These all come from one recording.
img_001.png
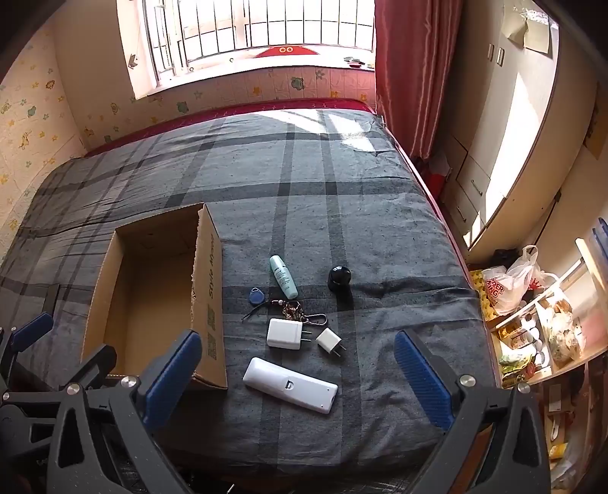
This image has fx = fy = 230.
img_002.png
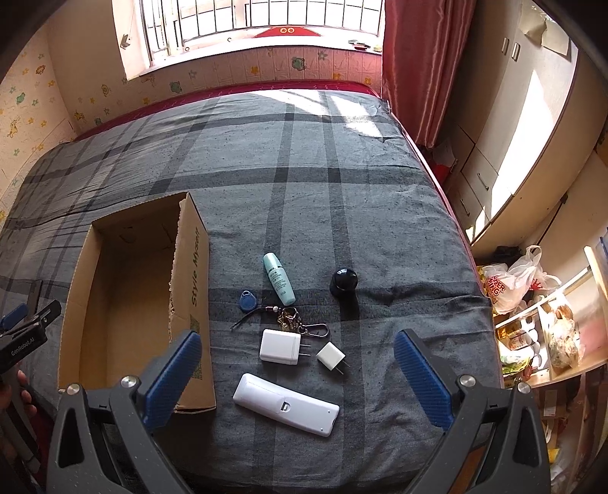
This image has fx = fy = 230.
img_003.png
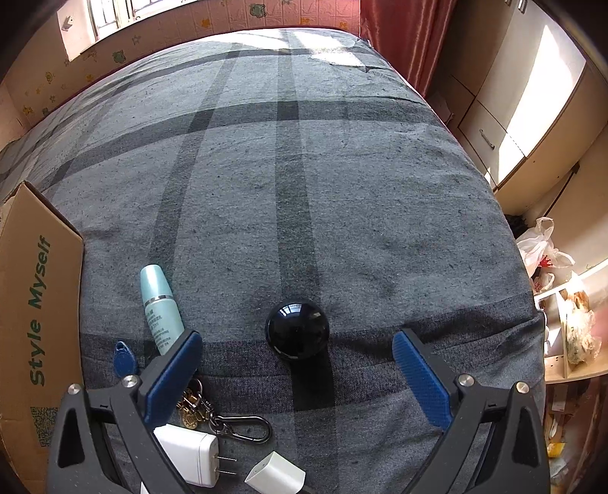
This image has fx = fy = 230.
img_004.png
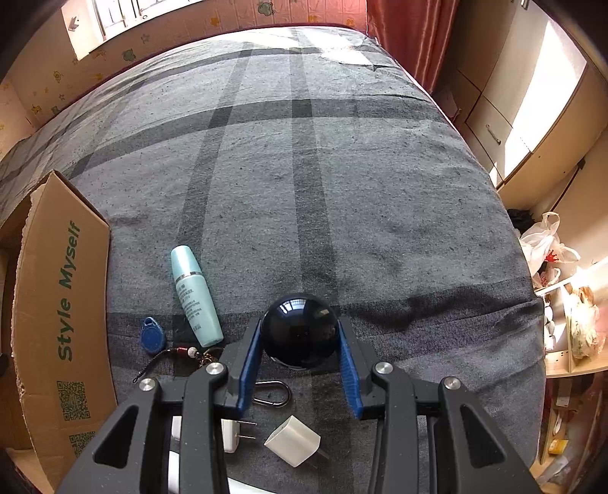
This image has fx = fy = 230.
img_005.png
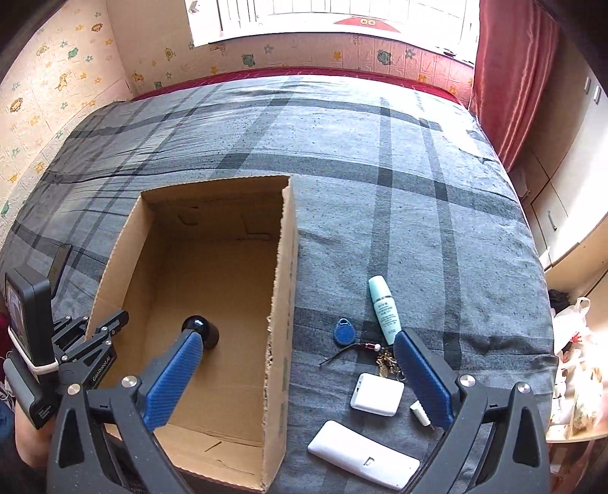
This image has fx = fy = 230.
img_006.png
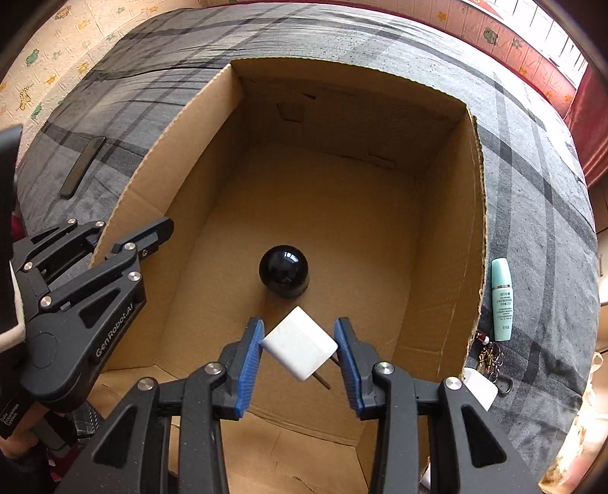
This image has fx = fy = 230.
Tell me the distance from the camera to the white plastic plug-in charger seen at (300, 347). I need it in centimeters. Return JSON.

{"estimate_cm": 10.0}

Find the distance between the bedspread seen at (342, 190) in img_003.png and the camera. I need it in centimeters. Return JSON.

{"estimate_cm": 20.1}

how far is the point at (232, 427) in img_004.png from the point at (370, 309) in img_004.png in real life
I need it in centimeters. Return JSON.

{"estimate_cm": 13.6}

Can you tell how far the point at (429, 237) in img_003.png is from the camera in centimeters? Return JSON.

{"estimate_cm": 18.1}

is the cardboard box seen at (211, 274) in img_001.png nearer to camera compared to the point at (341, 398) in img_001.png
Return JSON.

{"estimate": false}

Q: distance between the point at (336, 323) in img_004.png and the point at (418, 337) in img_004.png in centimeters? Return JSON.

{"estimate_cm": 10.3}

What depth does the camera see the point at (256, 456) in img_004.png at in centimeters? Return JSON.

{"estimate_cm": 13.3}

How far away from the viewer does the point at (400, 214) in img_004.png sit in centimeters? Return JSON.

{"estimate_cm": 20.4}

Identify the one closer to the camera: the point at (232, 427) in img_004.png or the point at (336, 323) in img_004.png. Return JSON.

{"estimate": "point at (336, 323) in img_004.png"}

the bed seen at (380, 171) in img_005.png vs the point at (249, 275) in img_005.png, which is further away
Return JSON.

{"estimate": "bed seen at (380, 171) in img_005.png"}

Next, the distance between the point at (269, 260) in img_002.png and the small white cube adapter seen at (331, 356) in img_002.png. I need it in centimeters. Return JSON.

{"estimate_cm": 16.9}

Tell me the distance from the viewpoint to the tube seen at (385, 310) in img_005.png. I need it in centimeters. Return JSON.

{"estimate_cm": 25.9}

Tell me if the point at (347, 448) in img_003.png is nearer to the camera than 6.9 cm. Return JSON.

{"estimate": false}

